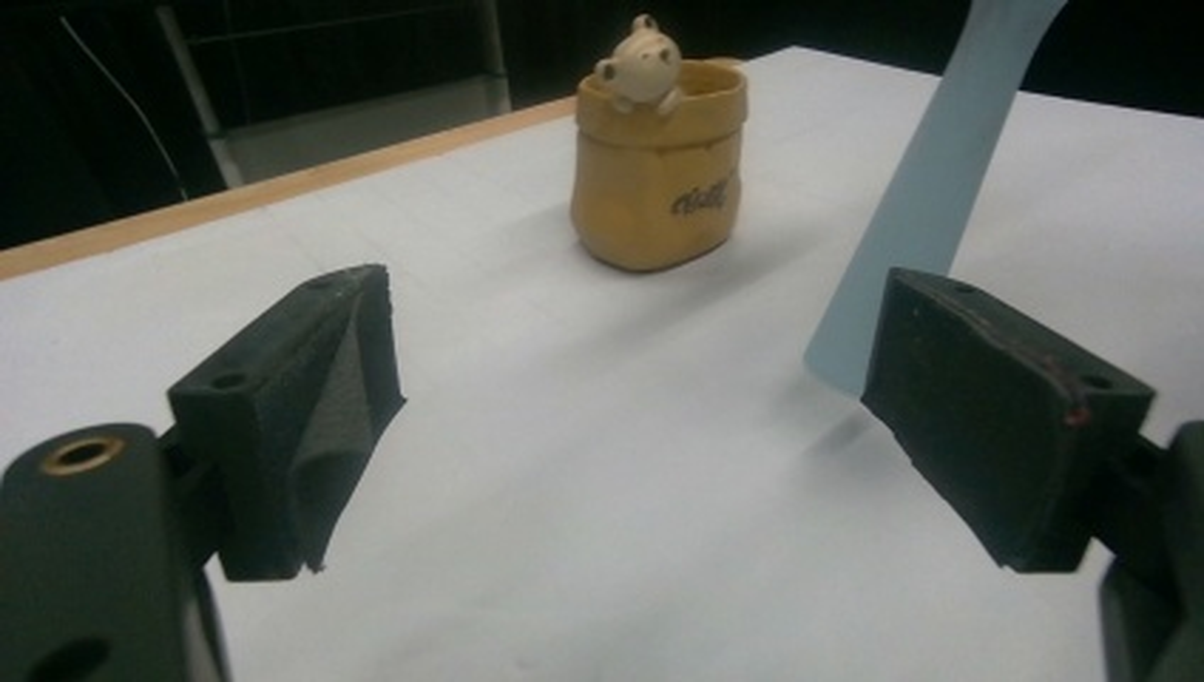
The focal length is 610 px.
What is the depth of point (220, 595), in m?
0.165
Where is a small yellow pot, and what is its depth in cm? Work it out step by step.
Location: (657, 163)
Opposite edges: (577, 160), (735, 168)
Size in pixels = sqrt((735 - 577)^2 + (168 - 160)^2) = 158 px
Physical size: about 7.2 cm
Depth = focal length * physical size / size in pixels = 610 * 7.2 / 158 = 27.8 cm
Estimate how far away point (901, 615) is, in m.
0.154
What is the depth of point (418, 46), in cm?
159.9
